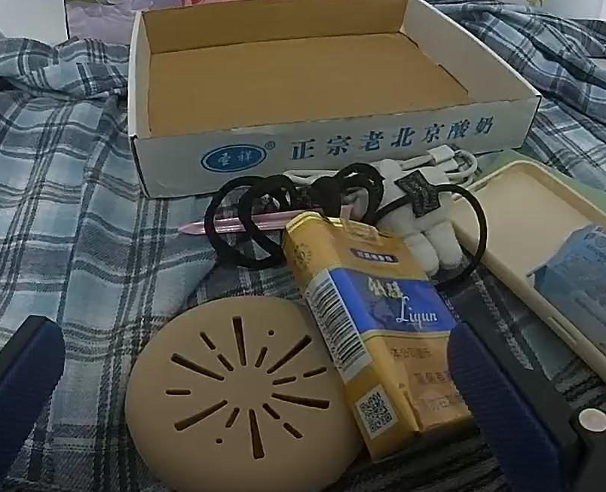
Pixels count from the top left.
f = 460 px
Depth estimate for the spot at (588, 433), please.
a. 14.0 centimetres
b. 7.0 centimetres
b
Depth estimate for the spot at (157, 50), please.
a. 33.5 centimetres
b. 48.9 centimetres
a
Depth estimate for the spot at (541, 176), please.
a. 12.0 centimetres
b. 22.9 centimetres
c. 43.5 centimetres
b
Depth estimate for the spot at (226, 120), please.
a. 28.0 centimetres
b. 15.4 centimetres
a
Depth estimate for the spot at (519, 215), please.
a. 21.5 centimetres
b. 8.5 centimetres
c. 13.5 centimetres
a
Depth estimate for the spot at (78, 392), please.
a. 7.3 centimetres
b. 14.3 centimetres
b
